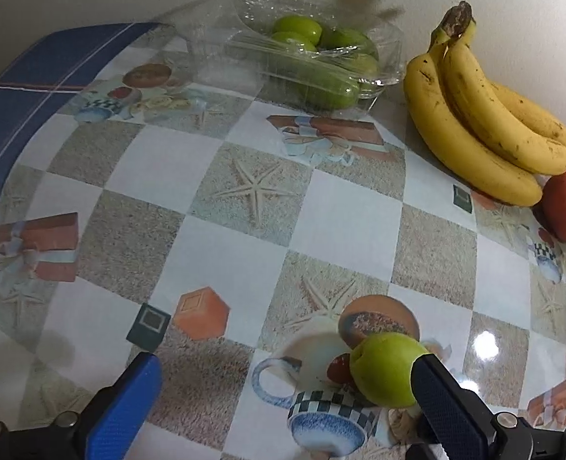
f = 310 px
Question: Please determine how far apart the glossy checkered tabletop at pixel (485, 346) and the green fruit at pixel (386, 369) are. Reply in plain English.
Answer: My estimate is 10.0 cm.

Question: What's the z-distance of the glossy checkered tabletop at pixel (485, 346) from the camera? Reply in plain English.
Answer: About 16.4 cm from the camera.

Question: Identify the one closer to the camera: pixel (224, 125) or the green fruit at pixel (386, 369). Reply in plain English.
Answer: Pretty sure it's the green fruit at pixel (386, 369).

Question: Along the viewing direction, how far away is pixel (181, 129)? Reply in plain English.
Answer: It's roughly 21.3 cm from the lens.

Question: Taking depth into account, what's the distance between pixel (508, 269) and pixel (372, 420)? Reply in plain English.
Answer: Looks like 15.9 cm.

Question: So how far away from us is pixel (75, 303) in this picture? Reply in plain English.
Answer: Depth: 15.1 cm.

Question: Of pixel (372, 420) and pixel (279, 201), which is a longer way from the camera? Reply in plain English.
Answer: Pixel (279, 201) sits farther back.

